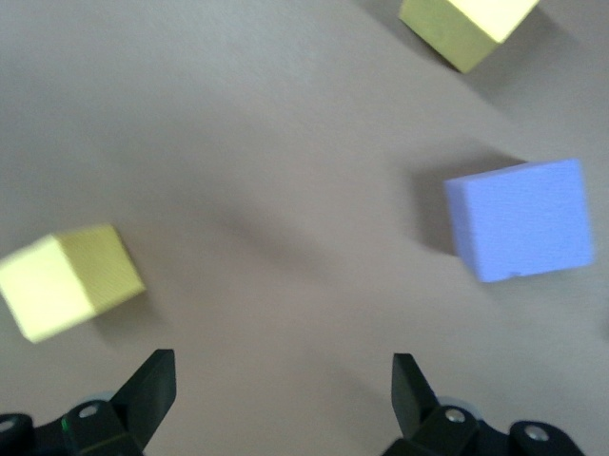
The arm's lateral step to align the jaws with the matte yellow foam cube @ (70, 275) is 15 centimetres to the left.
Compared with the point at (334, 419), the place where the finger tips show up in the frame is higher.
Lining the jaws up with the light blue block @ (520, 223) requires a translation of 13 centimetres to the right and 6 centimetres up.
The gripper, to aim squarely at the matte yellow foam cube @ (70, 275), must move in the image up.
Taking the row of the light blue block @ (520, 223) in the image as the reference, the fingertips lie below it.
